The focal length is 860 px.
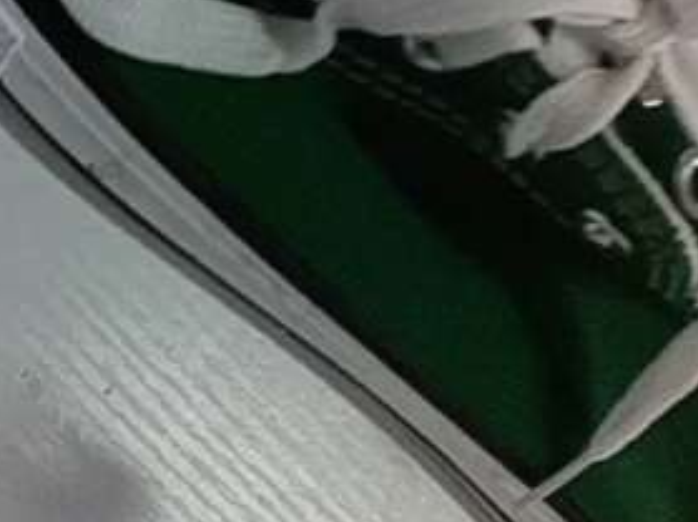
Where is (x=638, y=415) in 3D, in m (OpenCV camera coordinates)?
(0.045, 0.024, 0.126)

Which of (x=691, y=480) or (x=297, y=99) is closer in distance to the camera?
(x=297, y=99)

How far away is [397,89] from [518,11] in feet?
0.10

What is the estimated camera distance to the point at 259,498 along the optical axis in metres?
0.14

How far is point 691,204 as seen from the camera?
0.346 feet

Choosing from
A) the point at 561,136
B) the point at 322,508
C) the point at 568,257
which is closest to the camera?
the point at 561,136

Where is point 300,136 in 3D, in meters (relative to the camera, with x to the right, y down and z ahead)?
(-0.007, -0.017, 0.117)

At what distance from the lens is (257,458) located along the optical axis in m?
0.14

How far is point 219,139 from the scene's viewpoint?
11.4cm

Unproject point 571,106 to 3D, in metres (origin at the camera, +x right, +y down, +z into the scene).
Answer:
(0.027, -0.018, 0.099)

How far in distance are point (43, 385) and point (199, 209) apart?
3.9cm

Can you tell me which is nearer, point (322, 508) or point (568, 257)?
point (568, 257)

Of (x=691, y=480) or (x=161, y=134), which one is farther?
(x=691, y=480)

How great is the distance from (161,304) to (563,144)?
7.0 cm

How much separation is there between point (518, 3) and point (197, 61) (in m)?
0.04

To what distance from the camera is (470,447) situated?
0.14m

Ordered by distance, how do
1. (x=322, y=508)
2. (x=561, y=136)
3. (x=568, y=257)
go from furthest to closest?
1. (x=322, y=508)
2. (x=568, y=257)
3. (x=561, y=136)

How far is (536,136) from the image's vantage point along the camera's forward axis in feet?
0.34

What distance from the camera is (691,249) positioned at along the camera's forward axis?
109mm

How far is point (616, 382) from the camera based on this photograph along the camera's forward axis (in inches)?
5.16

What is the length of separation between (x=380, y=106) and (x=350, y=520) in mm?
76

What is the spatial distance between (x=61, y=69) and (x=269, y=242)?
3.8 cm

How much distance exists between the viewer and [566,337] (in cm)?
13.0
